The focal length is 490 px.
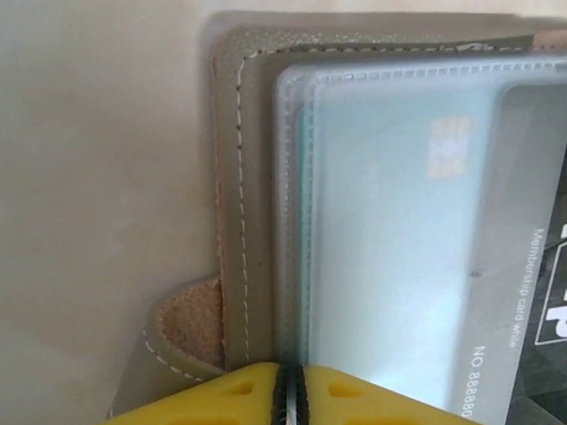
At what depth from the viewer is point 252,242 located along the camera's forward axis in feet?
0.264

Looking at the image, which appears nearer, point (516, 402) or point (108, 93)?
point (108, 93)

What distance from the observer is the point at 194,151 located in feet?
0.252

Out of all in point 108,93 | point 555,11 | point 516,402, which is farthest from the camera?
point 516,402

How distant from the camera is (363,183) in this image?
80 millimetres

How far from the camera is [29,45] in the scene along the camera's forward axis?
6.4 cm

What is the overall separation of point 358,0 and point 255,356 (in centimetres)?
6.3

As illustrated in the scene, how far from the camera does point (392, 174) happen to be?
8.1cm

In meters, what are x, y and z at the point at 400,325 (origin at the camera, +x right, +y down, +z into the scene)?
(0.023, 0.022, 0.094)

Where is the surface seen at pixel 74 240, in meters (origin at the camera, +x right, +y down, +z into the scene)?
(-0.032, 0.004, 0.076)

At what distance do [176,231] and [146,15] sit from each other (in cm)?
3.3

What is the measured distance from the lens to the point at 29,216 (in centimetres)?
7.2

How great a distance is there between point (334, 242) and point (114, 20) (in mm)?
48

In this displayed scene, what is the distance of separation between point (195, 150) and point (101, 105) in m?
0.015

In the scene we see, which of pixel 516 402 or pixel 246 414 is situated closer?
pixel 246 414

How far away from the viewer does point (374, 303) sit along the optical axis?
90 millimetres

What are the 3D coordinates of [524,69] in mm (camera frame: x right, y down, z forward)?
(41, -24, 82)

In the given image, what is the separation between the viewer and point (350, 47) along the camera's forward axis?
79 millimetres

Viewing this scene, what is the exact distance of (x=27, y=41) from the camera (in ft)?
0.209

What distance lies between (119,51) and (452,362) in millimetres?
87

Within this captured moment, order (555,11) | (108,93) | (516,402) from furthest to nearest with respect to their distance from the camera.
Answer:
(516,402)
(555,11)
(108,93)

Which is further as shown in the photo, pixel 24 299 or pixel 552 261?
pixel 552 261

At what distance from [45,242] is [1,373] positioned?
0.025m
